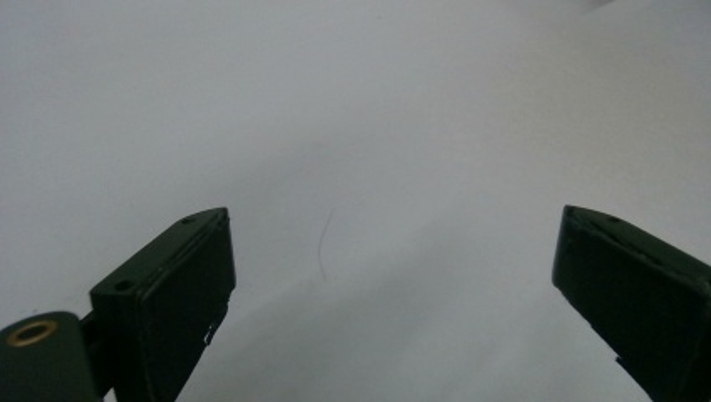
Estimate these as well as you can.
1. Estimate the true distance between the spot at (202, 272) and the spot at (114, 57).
About 18.6 cm.
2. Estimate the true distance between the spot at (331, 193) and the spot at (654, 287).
About 11.6 cm.
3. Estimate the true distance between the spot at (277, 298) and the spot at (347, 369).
About 3.5 cm.
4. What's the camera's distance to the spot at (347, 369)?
About 11.9 cm.
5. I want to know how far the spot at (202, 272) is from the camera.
About 7.8 cm.
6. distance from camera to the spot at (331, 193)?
About 15.9 cm.
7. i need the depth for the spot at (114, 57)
About 20.2 cm.
